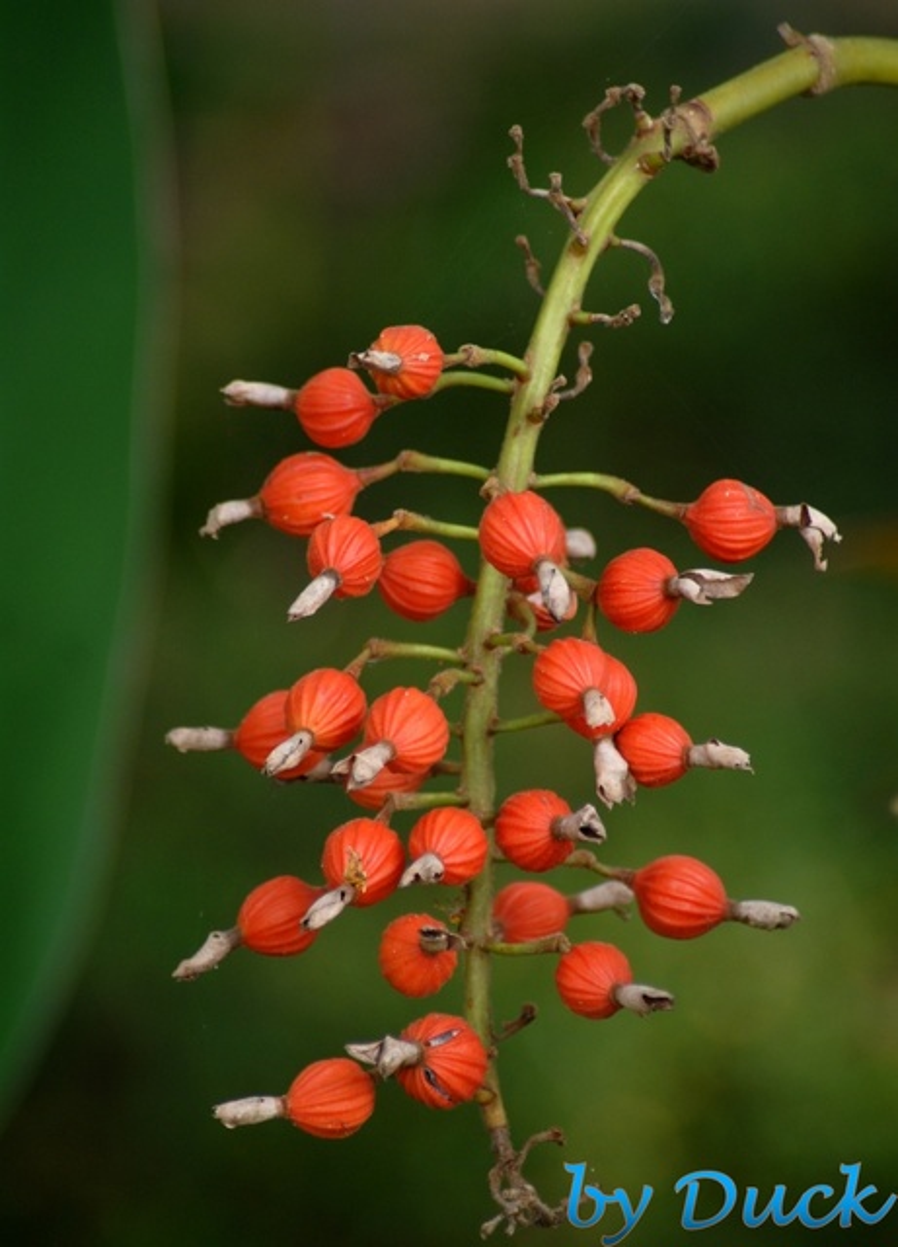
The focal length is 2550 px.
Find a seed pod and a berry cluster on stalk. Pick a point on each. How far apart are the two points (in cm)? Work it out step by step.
Seed pod: at (293, 495), depth ≈ 57.5 cm
Berry cluster on stalk: at (472, 721), depth ≈ 55.6 cm
Difference across the image ≈ 6.4 cm
Depth difference = 57.5 - 55.6 = 1.9 cm
Total distance = sqrt(difference across the image^2 + depth difference^2) = sqrt(6.4^2 + 1.9^2) = 6.7 cm
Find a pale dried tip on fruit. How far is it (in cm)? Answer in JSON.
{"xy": [708, 585], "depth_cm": 55.0}
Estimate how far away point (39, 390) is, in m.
0.627
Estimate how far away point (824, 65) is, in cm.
60.6
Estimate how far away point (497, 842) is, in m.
0.548
